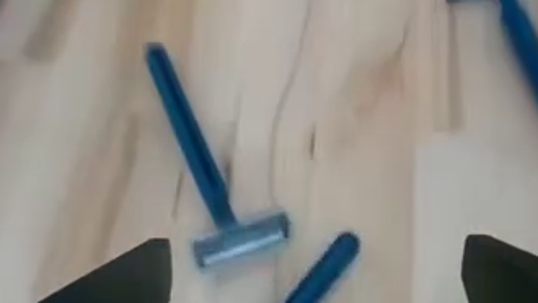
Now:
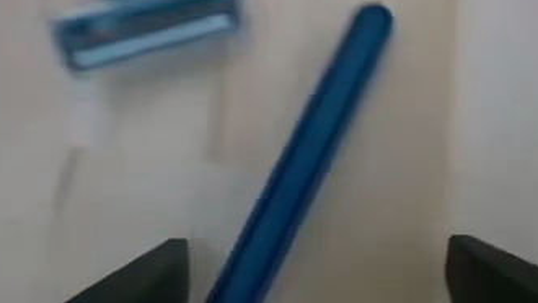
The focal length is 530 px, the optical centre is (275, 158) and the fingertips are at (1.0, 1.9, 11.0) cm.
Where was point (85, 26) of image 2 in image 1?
[207, 244]
